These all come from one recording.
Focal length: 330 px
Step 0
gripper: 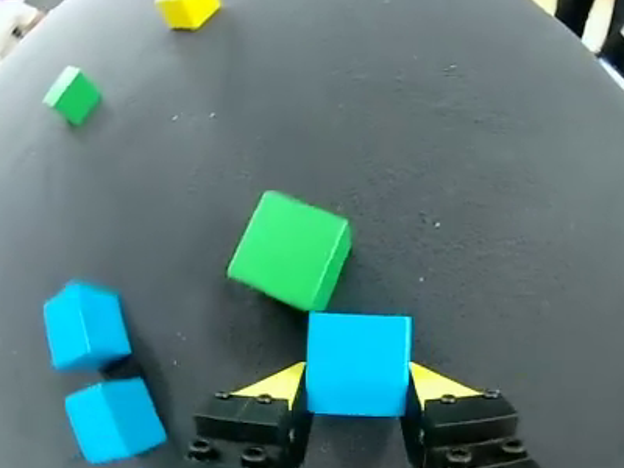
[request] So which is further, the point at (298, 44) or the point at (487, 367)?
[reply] point at (298, 44)
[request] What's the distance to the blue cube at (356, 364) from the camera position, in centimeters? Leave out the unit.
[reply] 8.8
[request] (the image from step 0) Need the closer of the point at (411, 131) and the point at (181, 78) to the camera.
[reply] point at (411, 131)
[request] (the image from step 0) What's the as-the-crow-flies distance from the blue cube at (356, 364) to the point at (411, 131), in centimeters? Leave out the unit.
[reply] 10.5
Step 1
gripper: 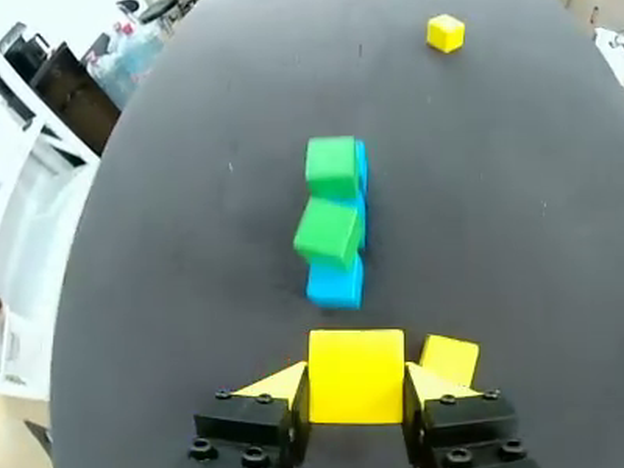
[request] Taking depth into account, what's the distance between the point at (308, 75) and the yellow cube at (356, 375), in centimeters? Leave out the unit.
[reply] 32.3
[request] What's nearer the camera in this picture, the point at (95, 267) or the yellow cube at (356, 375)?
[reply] yellow cube at (356, 375)
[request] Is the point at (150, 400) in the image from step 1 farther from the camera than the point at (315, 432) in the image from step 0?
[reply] yes
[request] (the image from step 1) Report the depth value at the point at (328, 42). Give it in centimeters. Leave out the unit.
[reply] 35.6
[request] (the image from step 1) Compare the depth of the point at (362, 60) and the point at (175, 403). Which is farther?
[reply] point at (362, 60)
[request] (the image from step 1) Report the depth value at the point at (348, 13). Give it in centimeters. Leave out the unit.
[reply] 38.1
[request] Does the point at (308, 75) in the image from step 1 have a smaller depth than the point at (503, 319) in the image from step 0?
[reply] no
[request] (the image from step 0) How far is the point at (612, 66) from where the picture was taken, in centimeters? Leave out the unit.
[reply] 56.4
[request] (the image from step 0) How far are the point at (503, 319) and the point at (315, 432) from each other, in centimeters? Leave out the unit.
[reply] 8.7
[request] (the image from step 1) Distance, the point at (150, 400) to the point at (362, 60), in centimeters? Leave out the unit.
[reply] 39.5
